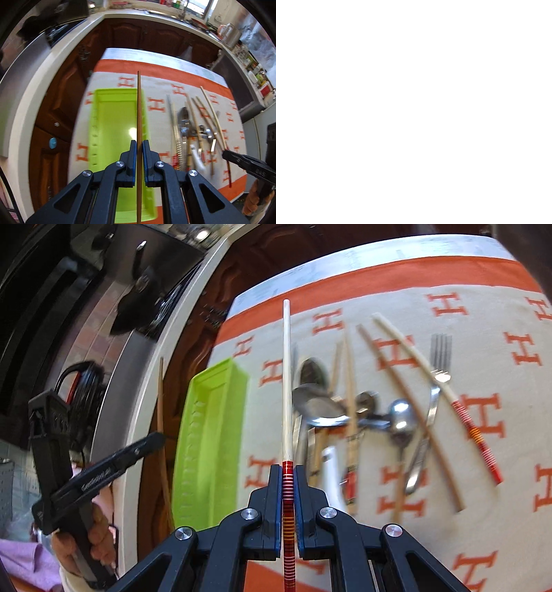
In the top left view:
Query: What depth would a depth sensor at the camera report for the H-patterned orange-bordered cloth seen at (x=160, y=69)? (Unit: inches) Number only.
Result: 14.3
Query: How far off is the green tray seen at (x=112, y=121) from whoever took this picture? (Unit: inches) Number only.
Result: 9.9
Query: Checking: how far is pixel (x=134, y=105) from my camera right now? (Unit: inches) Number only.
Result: 11.0
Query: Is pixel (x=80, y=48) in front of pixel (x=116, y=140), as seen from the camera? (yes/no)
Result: no
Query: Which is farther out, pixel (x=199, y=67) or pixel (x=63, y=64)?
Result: pixel (x=199, y=67)
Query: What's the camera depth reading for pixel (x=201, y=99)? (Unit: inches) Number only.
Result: 13.1
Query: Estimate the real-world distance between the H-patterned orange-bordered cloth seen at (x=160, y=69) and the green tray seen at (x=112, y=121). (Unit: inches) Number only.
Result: 10.4
